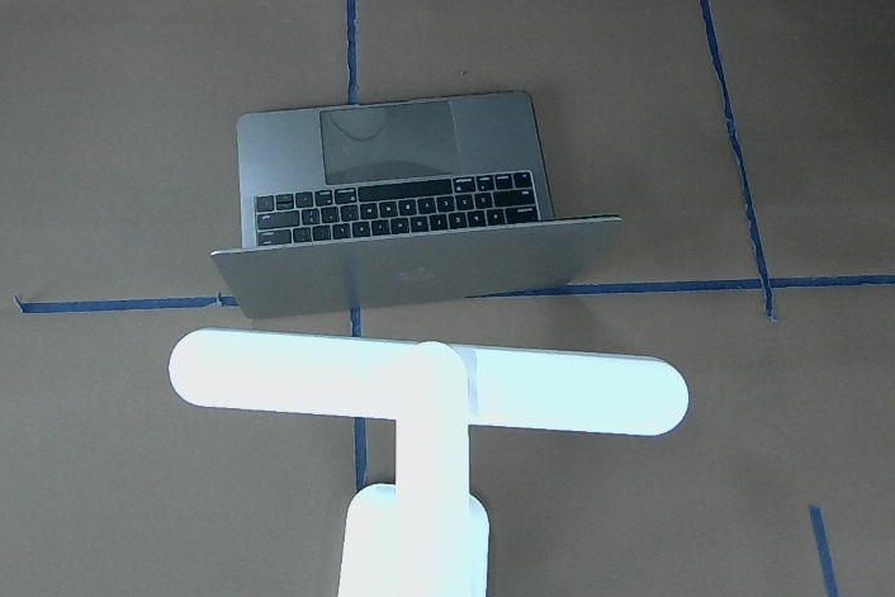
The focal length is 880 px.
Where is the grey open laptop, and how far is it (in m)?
(311, 223), 0.852 m
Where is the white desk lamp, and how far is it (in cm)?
(413, 562), 42.2 cm
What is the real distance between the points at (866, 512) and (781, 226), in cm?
27.4
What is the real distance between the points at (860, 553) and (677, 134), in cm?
42.2
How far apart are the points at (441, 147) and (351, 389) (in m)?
0.455
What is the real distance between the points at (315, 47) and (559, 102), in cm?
27.0
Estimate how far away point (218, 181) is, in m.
0.880
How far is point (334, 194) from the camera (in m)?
0.873
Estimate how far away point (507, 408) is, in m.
0.466
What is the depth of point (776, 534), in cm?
75.9
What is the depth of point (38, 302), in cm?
81.8
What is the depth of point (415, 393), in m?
0.461
